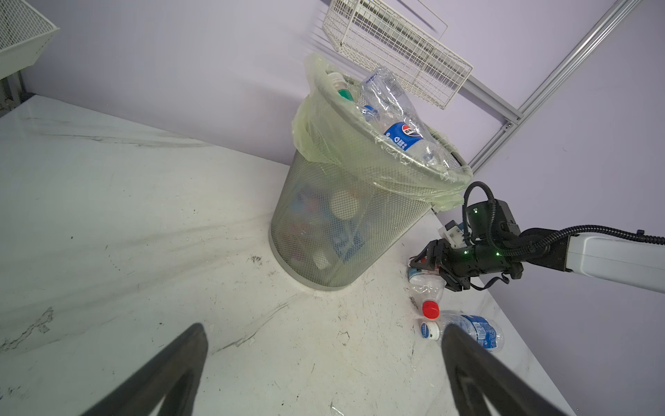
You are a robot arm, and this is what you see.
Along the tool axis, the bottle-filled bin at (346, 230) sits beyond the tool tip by 22.6 cm.
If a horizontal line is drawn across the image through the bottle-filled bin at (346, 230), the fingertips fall below it.
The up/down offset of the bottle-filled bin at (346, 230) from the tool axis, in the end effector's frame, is 9.7 cm down.
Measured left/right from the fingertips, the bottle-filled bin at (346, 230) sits 2.8 cm to the right.
